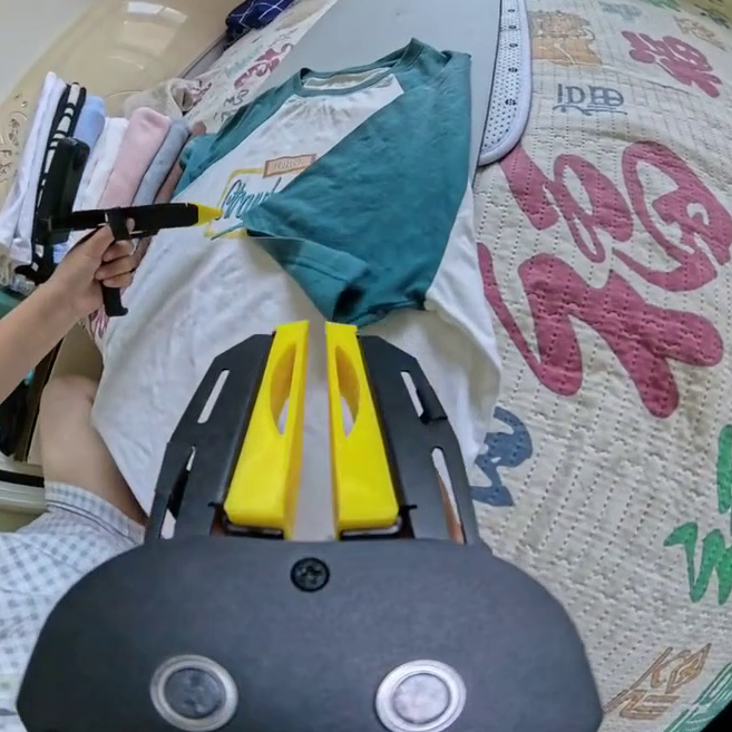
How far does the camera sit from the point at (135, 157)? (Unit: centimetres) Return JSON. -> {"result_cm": 39.5}
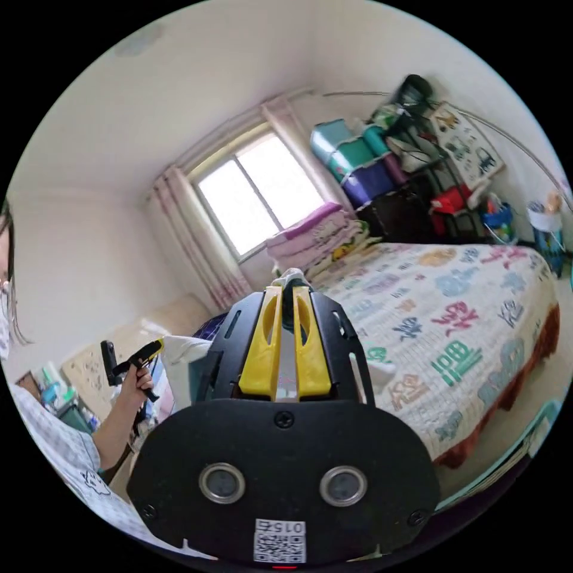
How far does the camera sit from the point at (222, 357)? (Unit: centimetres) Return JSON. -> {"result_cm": 7.0}
